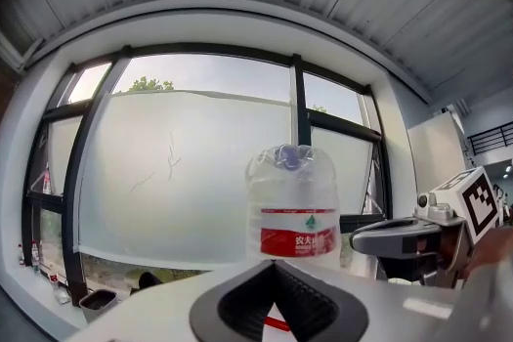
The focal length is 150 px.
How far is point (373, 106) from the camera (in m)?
1.330
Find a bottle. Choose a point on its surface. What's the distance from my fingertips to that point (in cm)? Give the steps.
Where the fingertips would meet: pixel (285, 258), depth ~ 11.0 cm
Bottle: pixel (293, 216), depth ~ 29.5 cm
Ahead = object depth - fingertip depth = 29.5 - 11.0 = 18.5 cm
Right of the fingertips ~ 2.8 cm
Down from the fingertips ~ 0.0 cm
Straight-line distance = sqrt(ahead**2 + right**2 + down**2) = sqrt(18.5**2 + 2.8**2 + 0.0**2) = 18.7 cm
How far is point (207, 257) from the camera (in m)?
0.831
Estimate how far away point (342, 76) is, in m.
1.340
